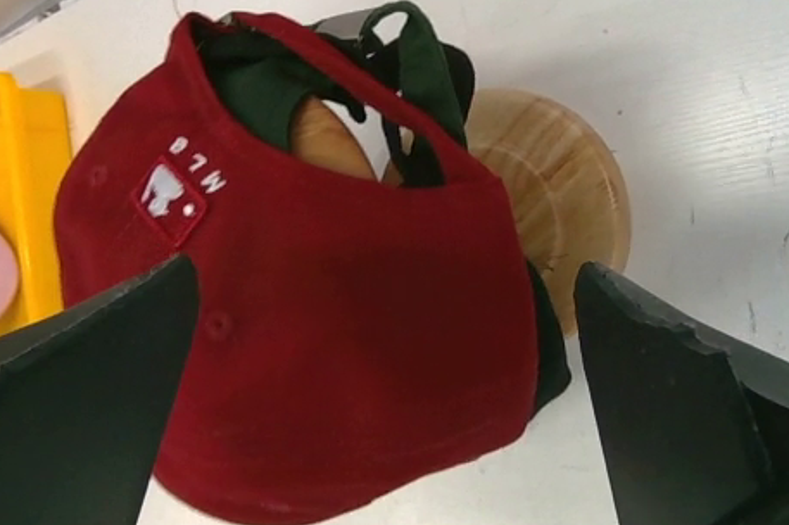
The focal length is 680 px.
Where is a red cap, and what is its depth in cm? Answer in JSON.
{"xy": [361, 363], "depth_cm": 18.8}
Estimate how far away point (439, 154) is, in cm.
20.3
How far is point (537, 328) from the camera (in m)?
0.216
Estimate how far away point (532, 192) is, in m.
0.366
